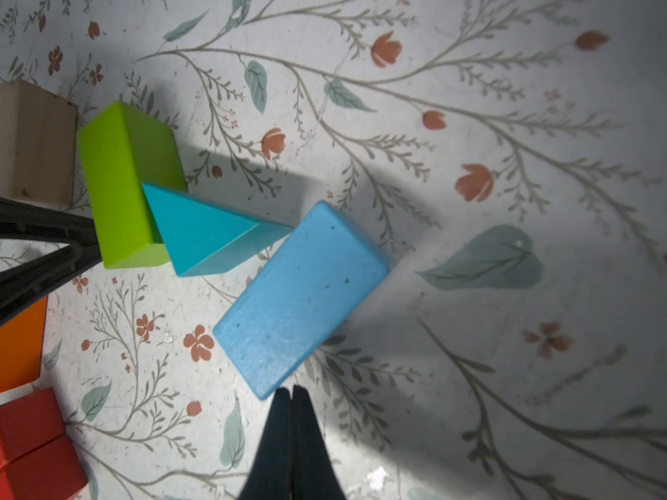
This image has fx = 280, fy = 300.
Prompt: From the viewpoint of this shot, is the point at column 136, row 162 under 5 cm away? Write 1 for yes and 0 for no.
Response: 0

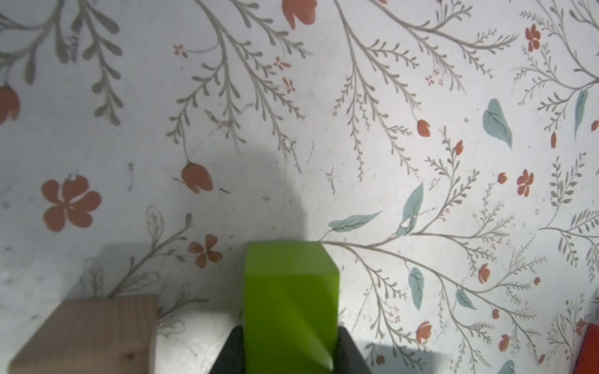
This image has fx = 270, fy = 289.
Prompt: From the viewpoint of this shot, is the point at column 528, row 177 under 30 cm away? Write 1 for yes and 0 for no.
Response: 1

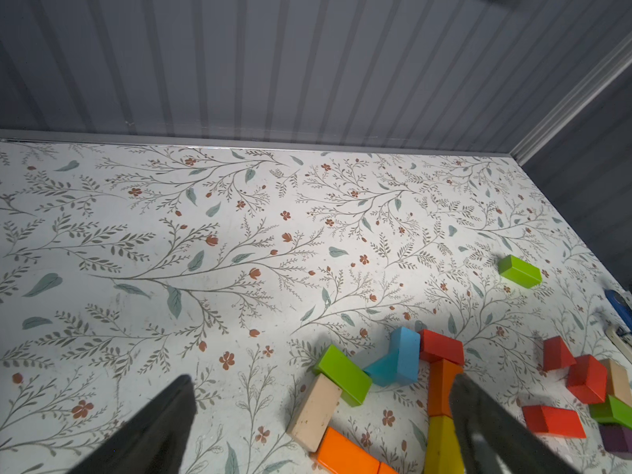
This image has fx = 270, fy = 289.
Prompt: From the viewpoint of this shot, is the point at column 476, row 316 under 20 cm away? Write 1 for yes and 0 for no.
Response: 0

